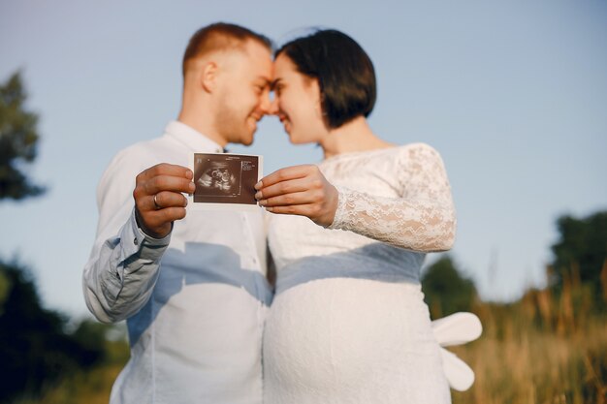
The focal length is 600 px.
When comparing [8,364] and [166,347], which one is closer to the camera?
[166,347]

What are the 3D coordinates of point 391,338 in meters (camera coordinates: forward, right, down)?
(2.85, 0.42, 0.65)

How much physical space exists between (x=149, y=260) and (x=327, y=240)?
1091 millimetres

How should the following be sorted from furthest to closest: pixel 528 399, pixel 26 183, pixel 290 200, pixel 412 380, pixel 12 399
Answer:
pixel 26 183
pixel 12 399
pixel 528 399
pixel 412 380
pixel 290 200

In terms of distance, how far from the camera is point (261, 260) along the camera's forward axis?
3.52 meters

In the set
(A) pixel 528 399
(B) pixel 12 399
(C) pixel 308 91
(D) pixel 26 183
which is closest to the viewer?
(C) pixel 308 91

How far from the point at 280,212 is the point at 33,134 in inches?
724

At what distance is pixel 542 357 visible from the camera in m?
5.86

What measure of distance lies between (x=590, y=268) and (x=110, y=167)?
24.4 metres

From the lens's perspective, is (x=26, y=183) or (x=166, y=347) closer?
(x=166, y=347)

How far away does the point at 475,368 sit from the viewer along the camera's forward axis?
5.81 m

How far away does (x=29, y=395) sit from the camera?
11.0 meters

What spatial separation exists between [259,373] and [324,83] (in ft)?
5.60

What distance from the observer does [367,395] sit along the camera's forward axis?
2.78 meters

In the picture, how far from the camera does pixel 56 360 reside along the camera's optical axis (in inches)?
487

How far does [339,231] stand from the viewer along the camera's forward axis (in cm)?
319

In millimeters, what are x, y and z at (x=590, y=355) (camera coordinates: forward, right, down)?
(5688, 2720, 1455)

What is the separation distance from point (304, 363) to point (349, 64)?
5.88 ft

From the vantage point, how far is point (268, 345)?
3.10 meters

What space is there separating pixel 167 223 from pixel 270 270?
1463 millimetres

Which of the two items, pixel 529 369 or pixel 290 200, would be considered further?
pixel 529 369

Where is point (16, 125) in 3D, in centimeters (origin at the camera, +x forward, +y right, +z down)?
(1828, -874, -234)

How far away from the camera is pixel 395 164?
313 cm
